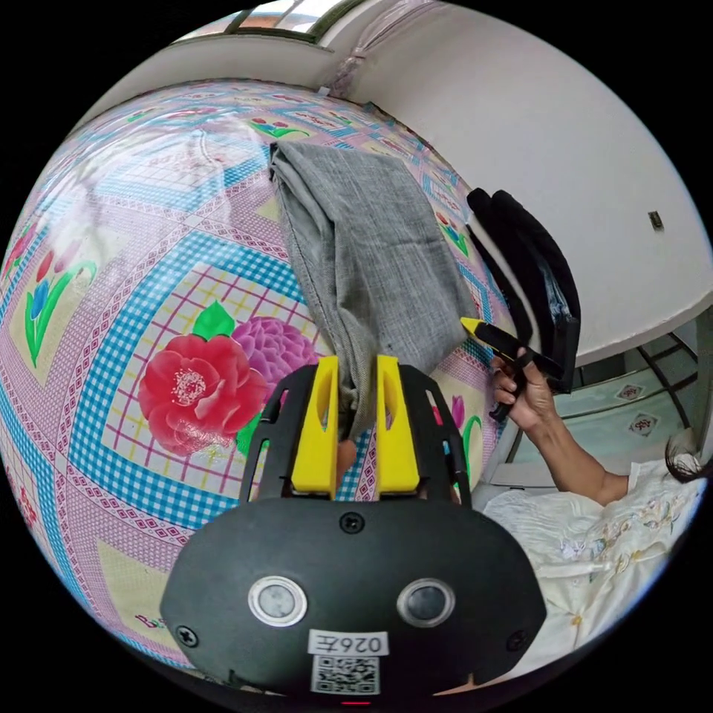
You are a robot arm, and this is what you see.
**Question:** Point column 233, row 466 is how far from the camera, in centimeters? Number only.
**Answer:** 11.7

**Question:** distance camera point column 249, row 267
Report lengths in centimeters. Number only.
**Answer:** 15.6

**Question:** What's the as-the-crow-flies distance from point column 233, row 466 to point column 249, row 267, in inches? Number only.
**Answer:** 6.3

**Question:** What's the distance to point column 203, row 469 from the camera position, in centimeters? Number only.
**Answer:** 10.5

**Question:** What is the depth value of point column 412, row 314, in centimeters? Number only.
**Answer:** 21.5

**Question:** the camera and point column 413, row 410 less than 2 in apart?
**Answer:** no

